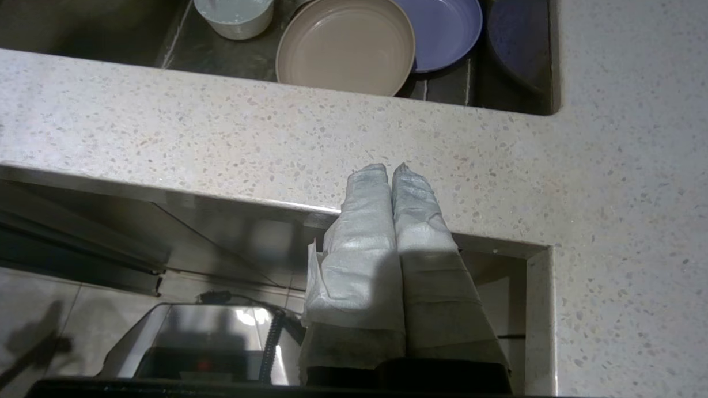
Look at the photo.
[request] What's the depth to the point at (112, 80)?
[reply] 28.5 cm
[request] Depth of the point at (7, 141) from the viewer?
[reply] 26.9 cm
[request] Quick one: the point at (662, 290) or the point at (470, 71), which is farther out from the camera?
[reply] the point at (470, 71)
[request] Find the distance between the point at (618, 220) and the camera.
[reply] 23.9 cm
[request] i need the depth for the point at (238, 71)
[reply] 54.0 cm
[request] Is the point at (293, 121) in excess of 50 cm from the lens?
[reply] nope
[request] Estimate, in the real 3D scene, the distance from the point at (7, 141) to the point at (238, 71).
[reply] 31.8 cm
